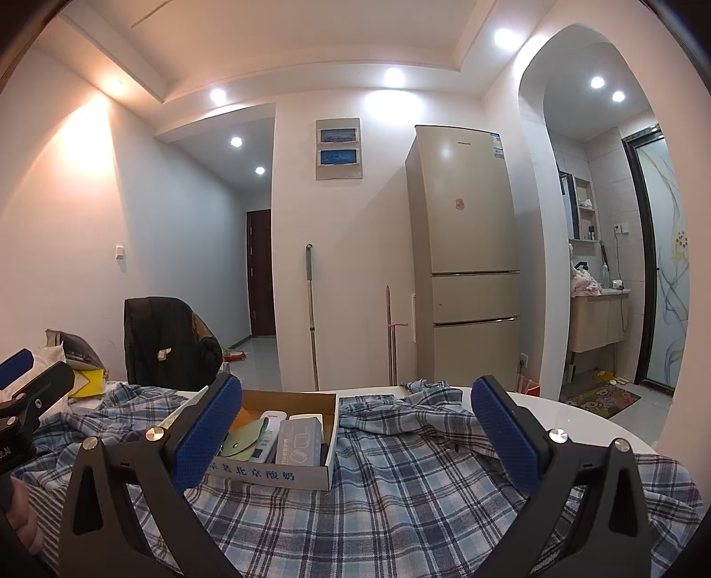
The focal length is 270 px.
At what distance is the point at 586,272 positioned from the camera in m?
1.393

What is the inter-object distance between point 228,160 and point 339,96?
182.8cm

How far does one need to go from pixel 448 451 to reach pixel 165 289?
8.962 feet

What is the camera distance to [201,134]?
2.078 m

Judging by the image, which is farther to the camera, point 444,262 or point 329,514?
point 444,262

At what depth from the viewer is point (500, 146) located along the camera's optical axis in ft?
4.061

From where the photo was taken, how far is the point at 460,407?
36.0 centimetres

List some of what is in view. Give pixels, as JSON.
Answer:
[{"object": "white worktop", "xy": [591, 423]}]

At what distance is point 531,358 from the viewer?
1507 mm

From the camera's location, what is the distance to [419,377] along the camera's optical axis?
5.656 feet

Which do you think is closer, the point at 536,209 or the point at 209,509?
the point at 209,509

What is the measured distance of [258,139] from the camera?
2.431 m

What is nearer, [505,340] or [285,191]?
[505,340]

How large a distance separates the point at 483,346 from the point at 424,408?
3.689 feet

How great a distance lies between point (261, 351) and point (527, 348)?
126.18 inches

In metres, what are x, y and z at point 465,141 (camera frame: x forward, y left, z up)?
(1.242, -0.613, 0.856)

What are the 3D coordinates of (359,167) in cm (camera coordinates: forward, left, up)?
(175.4, -3.4, 90.0)

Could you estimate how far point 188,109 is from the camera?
160.1 cm
